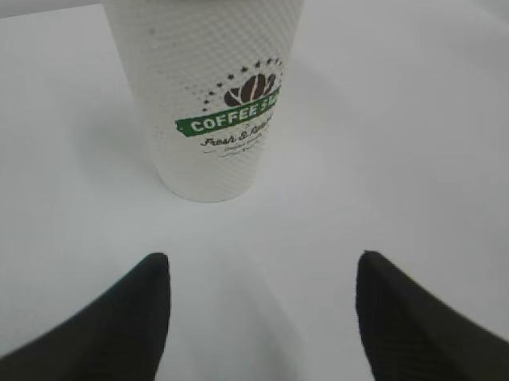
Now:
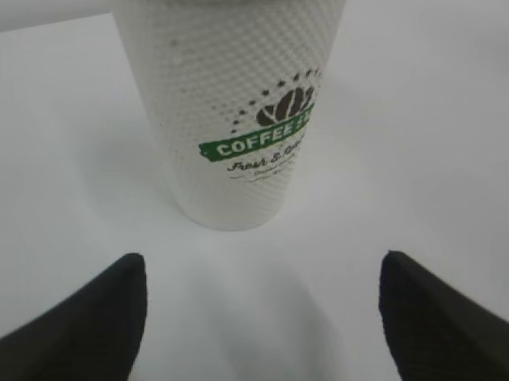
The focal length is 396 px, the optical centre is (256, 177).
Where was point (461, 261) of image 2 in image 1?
[407, 232]
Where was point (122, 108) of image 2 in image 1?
[109, 92]
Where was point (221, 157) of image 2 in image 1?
[195, 132]
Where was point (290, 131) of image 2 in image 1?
[255, 113]
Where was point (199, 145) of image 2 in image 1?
[176, 121]
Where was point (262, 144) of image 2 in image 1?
[230, 123]
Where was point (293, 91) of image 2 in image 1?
[256, 77]
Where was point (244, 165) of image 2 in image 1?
[215, 140]
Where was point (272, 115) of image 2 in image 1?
[238, 96]
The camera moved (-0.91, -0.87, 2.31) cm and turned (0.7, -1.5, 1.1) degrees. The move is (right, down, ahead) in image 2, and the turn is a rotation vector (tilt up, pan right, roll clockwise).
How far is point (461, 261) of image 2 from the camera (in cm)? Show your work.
In image 1: (407, 232)
Lens distortion: small
With the camera's turn undone = (407, 232) rotated by (-0.7, 1.5, -1.1) degrees = (420, 234)
Parallax in x = 420 - 461 = -41 px
Pixels from centre = 420 - 256 = 164 px
Depth = (focal length * move right - pixels from centre * move ahead) / parallax = (396 * (-0.91) - 164 * 2.31) / (-41) = (-360.36 - 378.84) / (-41) = -739.2 / (-41) = 18.0 cm
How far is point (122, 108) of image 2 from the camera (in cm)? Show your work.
In image 1: (109, 92)
Lens distortion: small
With the camera's turn undone = (109, 92) rotated by (-0.7, 1.5, -1.1) degrees = (119, 101)
Parallax in y = 101 - 108 = -7 px, too small to triangulate
Depth ~ 24.9 cm
